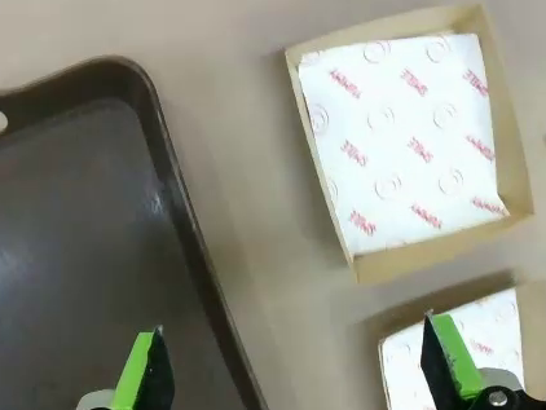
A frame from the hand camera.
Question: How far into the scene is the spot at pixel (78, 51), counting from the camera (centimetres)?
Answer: 26.9 centimetres

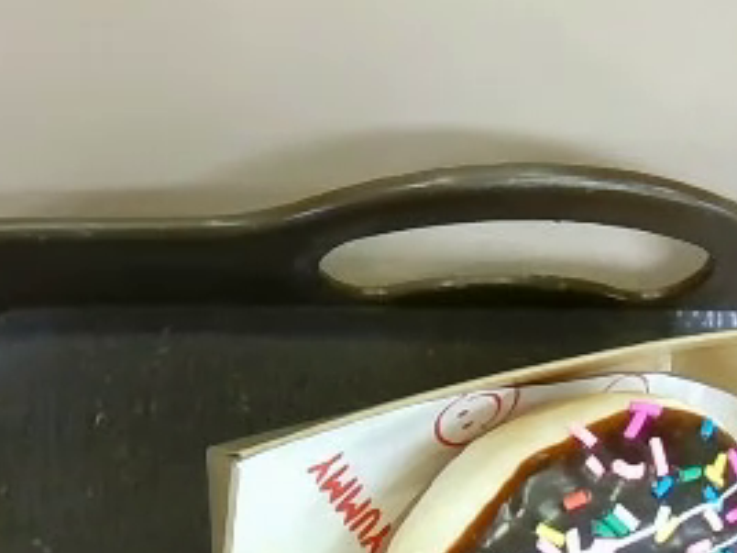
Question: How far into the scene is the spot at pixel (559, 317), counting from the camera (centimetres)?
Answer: 22.4 centimetres

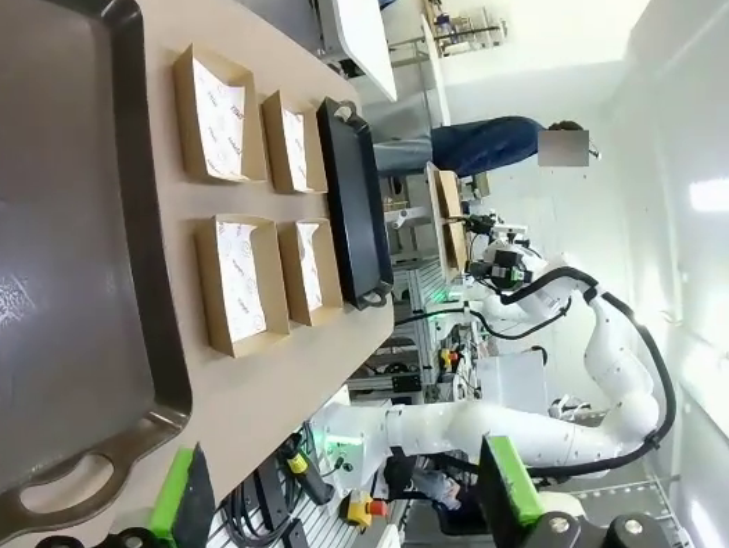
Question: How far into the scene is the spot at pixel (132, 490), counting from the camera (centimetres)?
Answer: 34.3 centimetres

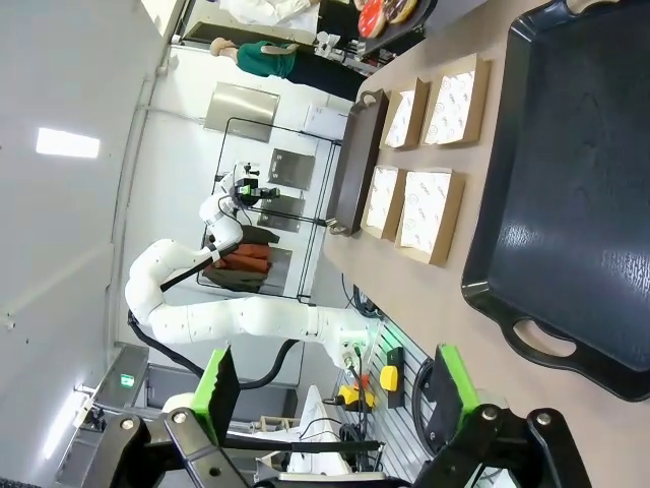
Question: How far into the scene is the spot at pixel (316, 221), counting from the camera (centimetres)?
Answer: 457.9 centimetres

